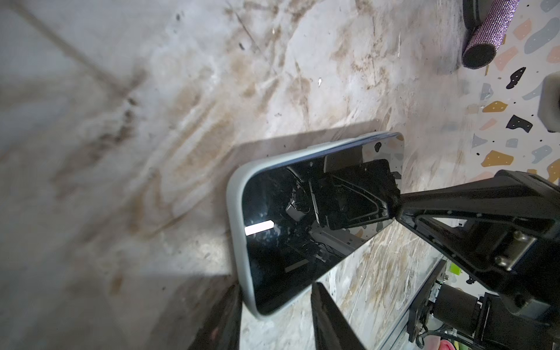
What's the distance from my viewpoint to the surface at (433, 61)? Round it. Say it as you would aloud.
Twenty-two centimetres.

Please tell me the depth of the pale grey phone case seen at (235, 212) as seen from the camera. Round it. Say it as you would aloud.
Eight centimetres.

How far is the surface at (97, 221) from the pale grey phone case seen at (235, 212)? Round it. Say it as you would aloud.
Four centimetres.

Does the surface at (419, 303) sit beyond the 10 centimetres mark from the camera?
Yes.

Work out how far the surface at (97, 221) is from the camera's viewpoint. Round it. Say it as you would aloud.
Six centimetres.

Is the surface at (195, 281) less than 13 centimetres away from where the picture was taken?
Yes.

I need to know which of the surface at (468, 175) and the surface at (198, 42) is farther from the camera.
The surface at (468, 175).

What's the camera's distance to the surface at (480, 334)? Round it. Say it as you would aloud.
Thirty-one centimetres.

